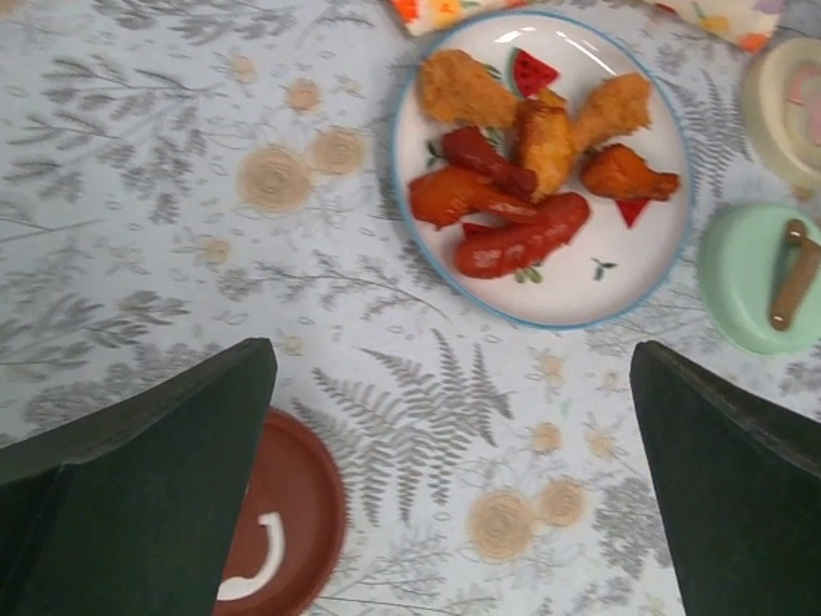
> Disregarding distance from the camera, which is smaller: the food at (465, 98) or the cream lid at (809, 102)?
the food
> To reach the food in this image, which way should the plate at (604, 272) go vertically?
up
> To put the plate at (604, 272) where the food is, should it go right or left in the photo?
left
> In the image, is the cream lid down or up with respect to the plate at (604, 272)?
up
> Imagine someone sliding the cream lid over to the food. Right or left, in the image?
left
